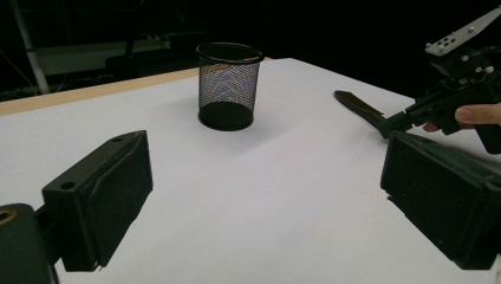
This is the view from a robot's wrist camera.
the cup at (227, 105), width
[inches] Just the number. 2.9
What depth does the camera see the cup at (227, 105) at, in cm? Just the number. 33.7
